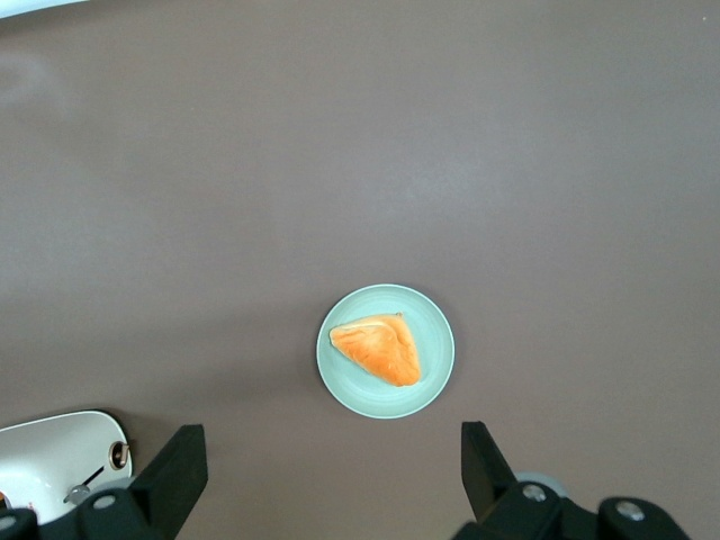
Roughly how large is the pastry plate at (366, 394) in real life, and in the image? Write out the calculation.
True size ≈ 19.8 cm
Opposite edges: (317, 351), (453, 351)
Size in pixels = 453 - 317 = 136 px
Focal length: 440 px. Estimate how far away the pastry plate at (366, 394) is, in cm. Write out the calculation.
Distance from the camera = focal length × true size / size in pixels = 440 × 19.8 / 136 = 64.1 cm
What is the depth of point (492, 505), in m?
0.103
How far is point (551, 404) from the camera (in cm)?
65.3
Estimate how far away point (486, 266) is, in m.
0.637
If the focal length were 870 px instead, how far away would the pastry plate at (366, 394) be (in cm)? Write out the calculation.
Distance from the camera = focal length × true size / size in pixels = 870 × 19.8 / 136 = 126.7 cm
